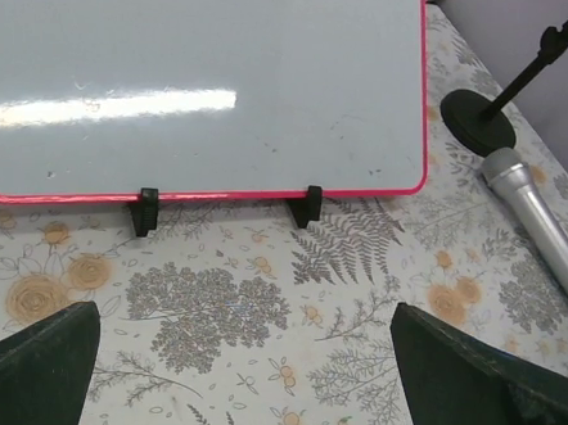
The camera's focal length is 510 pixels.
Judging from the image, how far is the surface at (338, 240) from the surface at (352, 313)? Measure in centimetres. 7.5cm
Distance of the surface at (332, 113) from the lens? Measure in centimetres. 47.1cm
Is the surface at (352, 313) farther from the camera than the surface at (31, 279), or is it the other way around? the surface at (352, 313)
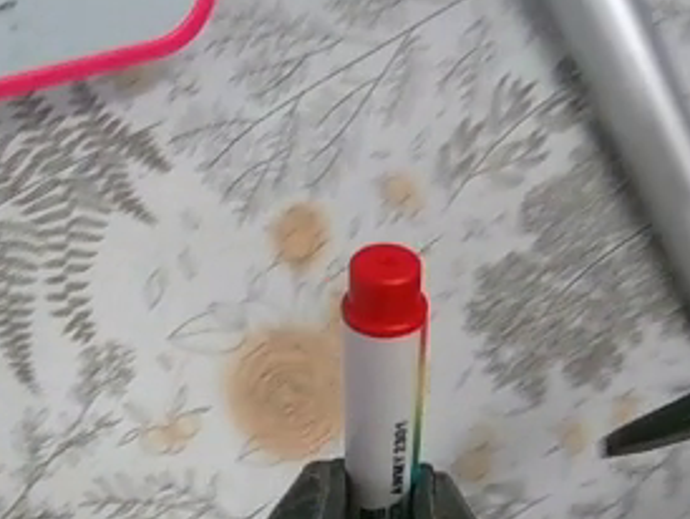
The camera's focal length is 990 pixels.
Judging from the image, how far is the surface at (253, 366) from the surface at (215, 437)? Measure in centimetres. 2.7cm
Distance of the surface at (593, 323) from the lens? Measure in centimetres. 39.9cm
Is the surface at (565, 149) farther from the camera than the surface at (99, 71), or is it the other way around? the surface at (565, 149)
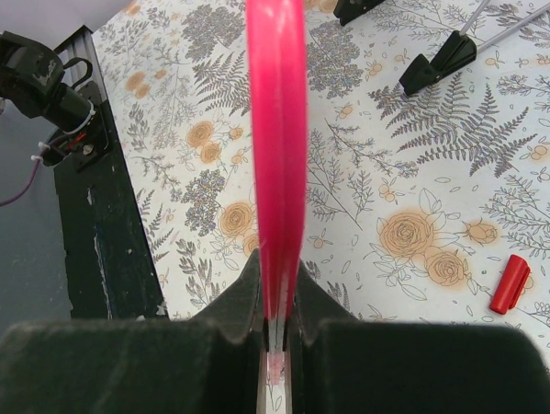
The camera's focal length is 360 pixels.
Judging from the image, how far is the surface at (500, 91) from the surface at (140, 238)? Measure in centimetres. 40.3cm
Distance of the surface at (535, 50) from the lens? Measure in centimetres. 31.9cm
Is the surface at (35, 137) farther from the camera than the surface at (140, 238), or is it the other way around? the surface at (35, 137)
